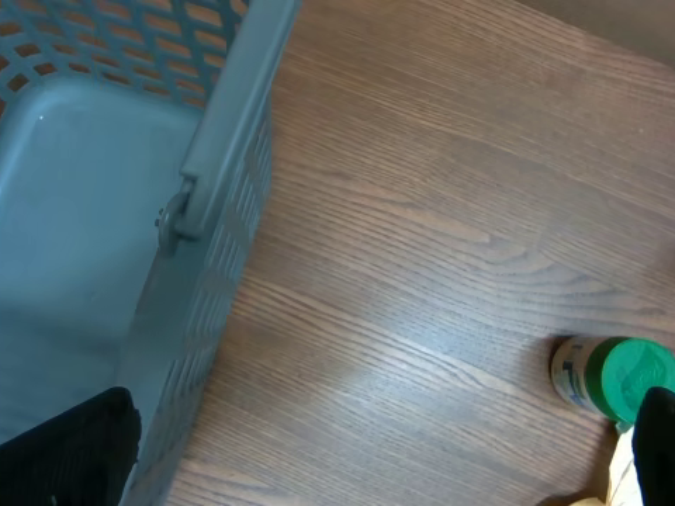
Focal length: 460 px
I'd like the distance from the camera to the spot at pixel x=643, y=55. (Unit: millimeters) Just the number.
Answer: 469
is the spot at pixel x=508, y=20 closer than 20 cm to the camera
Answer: No
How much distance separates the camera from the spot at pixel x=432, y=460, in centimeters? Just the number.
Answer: 40.0
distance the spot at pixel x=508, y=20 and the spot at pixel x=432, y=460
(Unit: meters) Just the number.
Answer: 0.449
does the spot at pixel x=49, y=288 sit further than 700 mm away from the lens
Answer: No
